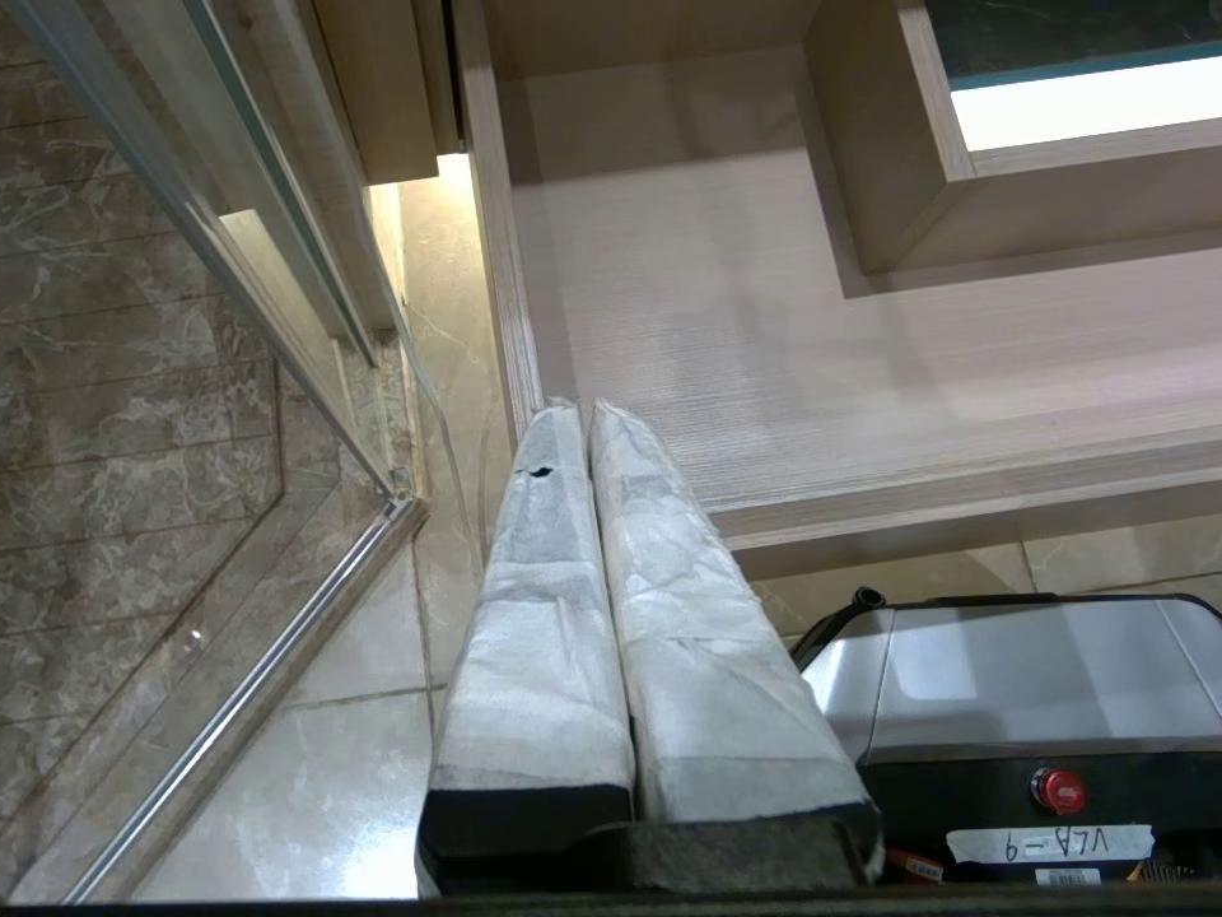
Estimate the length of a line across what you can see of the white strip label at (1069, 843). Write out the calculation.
Real span ≈ 12.1 cm
Edge pixels: (950, 847), (1153, 841)
Span in pixels = √((1153 - 950)² + (847 - 841)²) = 203 px
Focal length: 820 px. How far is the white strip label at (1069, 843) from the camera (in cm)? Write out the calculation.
Distance from the camera = focal length × real span / span in pixels = 820 × 12.1 / 203 = 48.9 cm
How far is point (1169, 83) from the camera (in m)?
0.626
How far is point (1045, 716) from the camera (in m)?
0.499
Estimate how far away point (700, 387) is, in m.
0.537
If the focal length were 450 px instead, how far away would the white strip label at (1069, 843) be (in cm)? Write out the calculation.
Distance from the camera = focal length × real span / span in pixels = 450 × 12.1 / 203 = 26.8 cm
